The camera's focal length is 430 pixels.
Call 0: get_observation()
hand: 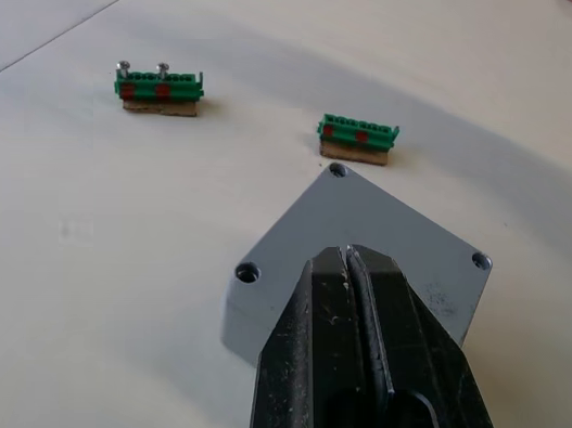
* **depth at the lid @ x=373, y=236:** 16.1 cm
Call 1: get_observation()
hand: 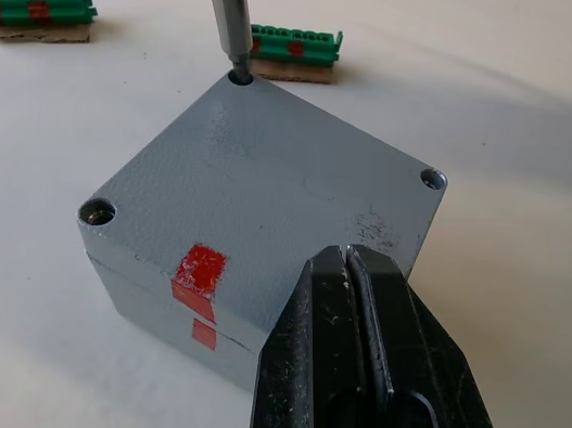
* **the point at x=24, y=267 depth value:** 14.8 cm
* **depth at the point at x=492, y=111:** 23.4 cm
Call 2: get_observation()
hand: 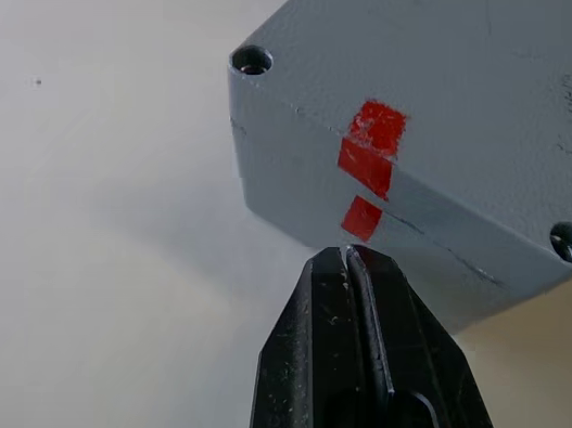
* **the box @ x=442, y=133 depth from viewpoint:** 8.0 cm
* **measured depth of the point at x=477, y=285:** 8.7 cm
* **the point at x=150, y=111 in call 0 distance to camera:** 25.3 cm
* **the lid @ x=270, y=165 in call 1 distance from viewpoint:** 11.4 cm
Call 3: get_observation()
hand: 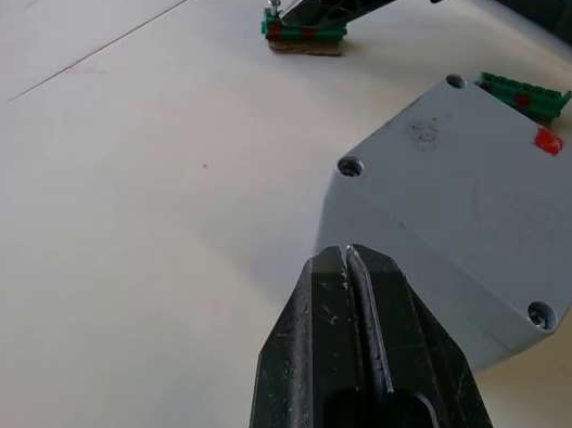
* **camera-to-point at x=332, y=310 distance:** 6.7 cm
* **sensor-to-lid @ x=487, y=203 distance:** 12.7 cm
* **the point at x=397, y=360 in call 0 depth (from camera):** 5.9 cm
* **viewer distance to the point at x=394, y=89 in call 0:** 32.0 cm
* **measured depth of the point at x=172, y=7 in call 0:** 32.3 cm
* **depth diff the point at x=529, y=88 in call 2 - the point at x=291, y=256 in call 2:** -4.0 cm
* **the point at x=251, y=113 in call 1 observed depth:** 12.6 cm
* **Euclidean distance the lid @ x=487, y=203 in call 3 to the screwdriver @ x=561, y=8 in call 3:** 22.2 cm
